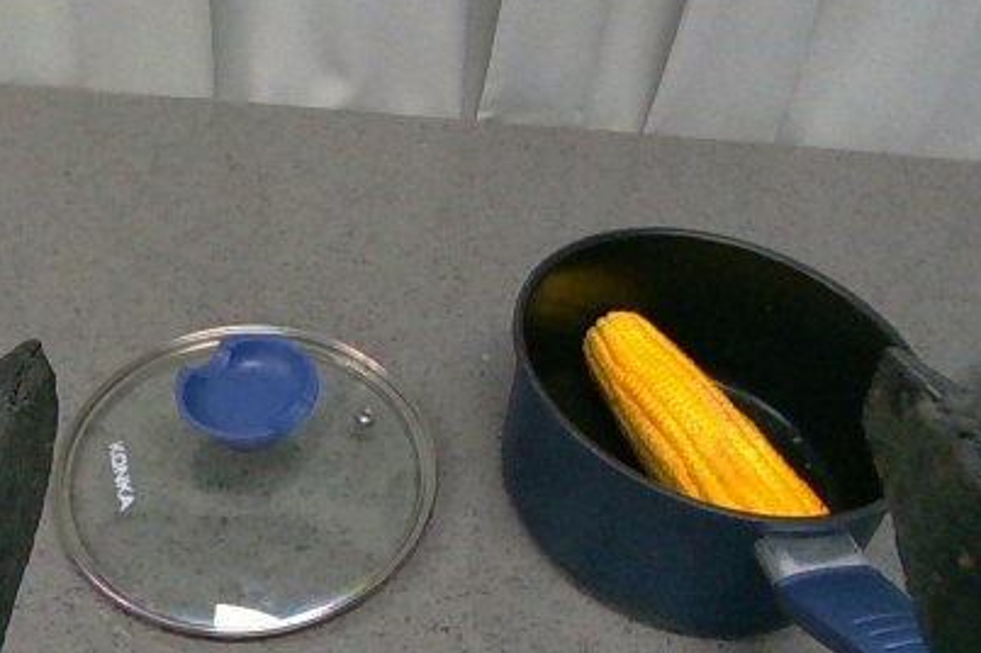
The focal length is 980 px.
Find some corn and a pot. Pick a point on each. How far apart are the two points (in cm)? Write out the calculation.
Corn: pixel (697, 447), depth ≈ 39.2 cm
Pot: pixel (780, 332), depth ≈ 46.2 cm
Offset across the image ≈ 7.4 cm
Depth offset = 46.2 − 39.2 = 7.0 cm
Straight-line distance = √(offset across the image² + depth offset²) = √(7.4² + 7.0²) = 10.2 cm
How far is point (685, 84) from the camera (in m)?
0.70
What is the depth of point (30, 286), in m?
0.55
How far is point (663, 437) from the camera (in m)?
0.41
